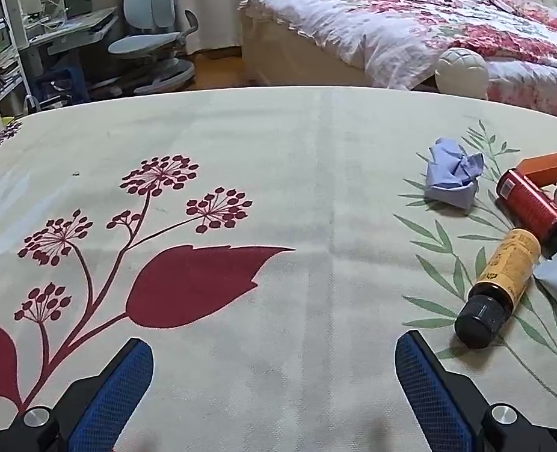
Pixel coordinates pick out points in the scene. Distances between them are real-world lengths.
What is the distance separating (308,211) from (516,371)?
14.2cm

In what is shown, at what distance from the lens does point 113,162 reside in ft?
0.904

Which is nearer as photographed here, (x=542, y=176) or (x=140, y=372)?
(x=140, y=372)

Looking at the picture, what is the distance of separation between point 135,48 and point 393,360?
2.225 metres

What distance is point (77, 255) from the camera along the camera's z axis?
0.633ft

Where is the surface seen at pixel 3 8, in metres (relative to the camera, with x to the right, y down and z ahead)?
(-1.318, -1.084, 1.180)

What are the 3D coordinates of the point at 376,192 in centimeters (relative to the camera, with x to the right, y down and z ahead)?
(6.1, -2.1, 22.6)

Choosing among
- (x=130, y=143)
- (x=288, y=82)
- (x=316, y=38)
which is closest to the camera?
(x=130, y=143)

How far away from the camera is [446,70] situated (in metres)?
0.508

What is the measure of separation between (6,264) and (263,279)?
169 millimetres

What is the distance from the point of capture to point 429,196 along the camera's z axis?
0.706ft

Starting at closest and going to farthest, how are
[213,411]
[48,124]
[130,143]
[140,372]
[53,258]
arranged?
[140,372]
[213,411]
[53,258]
[130,143]
[48,124]

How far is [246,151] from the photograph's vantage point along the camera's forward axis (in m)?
0.271

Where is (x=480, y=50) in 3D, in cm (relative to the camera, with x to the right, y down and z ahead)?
(38.0, -33.4, 56.2)

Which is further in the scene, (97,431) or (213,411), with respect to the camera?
(213,411)

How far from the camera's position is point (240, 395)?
0.132 metres

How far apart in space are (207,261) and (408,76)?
0.545 meters

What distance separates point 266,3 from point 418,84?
3.200ft

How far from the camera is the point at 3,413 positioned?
0.118 m

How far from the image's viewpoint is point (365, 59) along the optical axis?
2.100 feet

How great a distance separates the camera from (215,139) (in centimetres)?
28.9

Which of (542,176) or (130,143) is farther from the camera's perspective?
(130,143)

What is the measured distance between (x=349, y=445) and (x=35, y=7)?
2383 millimetres
